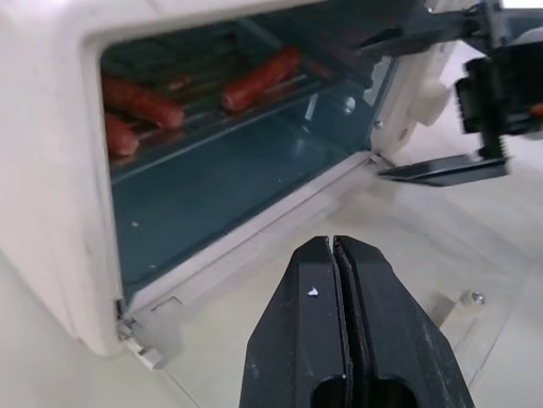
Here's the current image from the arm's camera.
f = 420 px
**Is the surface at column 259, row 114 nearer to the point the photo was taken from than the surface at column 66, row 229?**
No

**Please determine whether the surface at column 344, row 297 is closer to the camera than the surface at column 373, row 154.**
Yes

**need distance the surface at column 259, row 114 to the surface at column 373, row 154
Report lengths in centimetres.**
~12.5 centimeters

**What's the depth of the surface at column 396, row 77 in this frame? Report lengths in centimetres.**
~31.0 centimeters

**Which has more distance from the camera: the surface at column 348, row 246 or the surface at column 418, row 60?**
The surface at column 418, row 60

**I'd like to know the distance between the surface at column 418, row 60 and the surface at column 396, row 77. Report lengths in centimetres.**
~2.0 centimeters

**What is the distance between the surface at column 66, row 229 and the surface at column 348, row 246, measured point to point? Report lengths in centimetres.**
~10.3 centimeters

